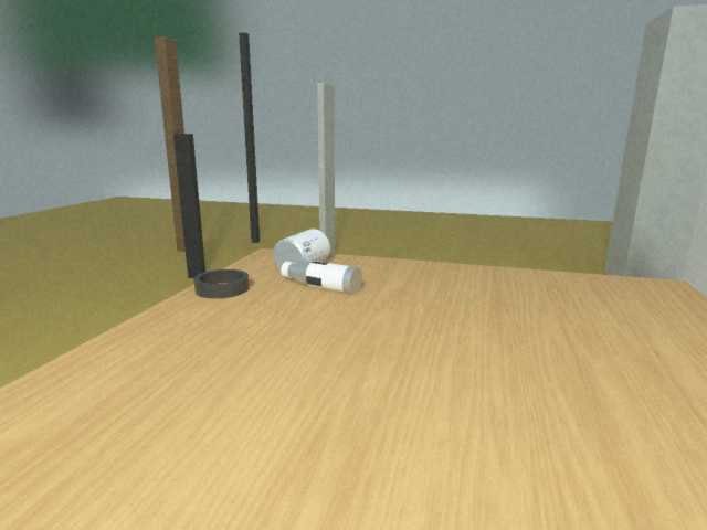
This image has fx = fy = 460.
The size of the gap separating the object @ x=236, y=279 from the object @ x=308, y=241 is 0.078 m.
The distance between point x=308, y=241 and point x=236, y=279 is 0.159 m.
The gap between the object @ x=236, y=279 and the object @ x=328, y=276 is 0.060 m.
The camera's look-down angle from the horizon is 17 deg.
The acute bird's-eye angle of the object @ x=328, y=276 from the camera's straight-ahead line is 63 deg.
